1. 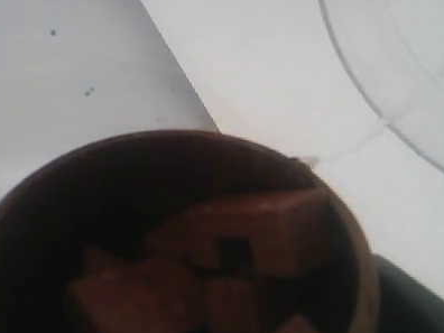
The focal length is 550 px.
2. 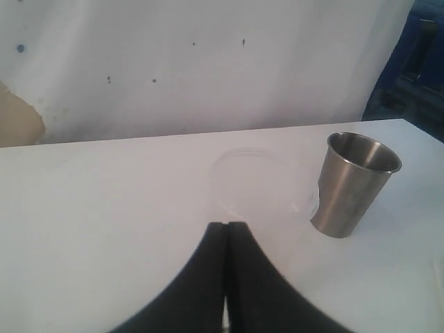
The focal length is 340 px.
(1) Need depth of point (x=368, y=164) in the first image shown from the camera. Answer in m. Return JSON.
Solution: {"estimate_m": 0.403}
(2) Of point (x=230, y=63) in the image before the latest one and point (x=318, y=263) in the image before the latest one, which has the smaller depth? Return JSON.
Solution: {"estimate": "point (x=318, y=263) in the image before the latest one"}
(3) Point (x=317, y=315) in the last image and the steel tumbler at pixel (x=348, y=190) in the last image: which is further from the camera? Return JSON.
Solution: {"estimate": "steel tumbler at pixel (x=348, y=190) in the last image"}
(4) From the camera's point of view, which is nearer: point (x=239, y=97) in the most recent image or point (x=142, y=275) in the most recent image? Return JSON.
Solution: {"estimate": "point (x=142, y=275) in the most recent image"}
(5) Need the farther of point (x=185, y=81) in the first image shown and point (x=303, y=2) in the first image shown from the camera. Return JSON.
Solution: {"estimate": "point (x=185, y=81) in the first image shown"}
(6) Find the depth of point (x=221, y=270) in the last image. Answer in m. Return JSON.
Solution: {"estimate_m": 0.086}
